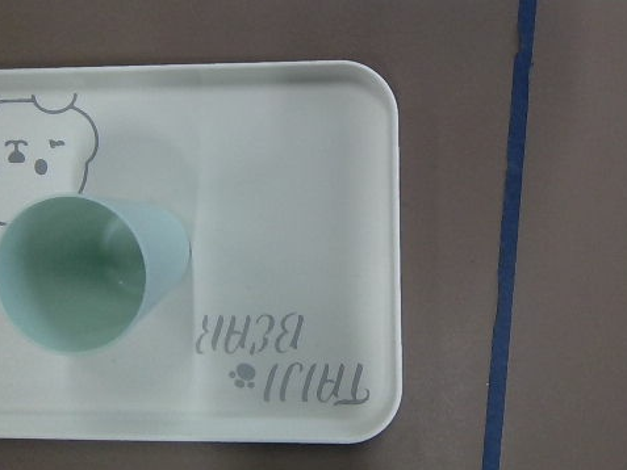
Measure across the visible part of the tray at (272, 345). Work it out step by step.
Physical size ≈ 22.3 cm
Edges: (176, 64), (176, 439)
Size in the image = 439 - 64 = 375 px
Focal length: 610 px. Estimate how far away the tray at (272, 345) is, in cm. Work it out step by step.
Depth = focal length · physical size / size in the image = 610 · 22.3 / 375 = 36.3 cm
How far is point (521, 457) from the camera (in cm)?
35.8
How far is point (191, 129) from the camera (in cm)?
36.3
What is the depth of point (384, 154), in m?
0.36
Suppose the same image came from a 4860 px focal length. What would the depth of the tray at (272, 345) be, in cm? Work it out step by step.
Depth = focal length · physical size / size in the image = 4860 · 22.3 / 375 = 289.0 cm
